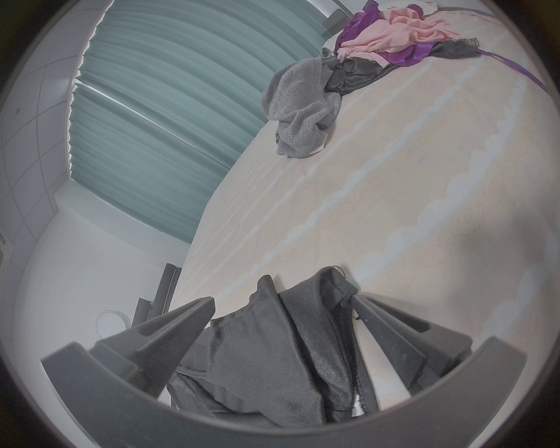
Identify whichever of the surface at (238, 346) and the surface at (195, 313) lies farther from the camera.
The surface at (238, 346).

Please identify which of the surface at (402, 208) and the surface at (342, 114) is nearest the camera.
The surface at (402, 208).

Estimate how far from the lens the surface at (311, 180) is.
19.6 centimeters.

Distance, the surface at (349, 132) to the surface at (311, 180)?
8.8 centimeters.

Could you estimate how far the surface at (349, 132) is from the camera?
17.8 centimeters.

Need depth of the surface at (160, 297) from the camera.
160.4 centimeters.

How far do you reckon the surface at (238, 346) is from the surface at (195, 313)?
11.5 centimeters.

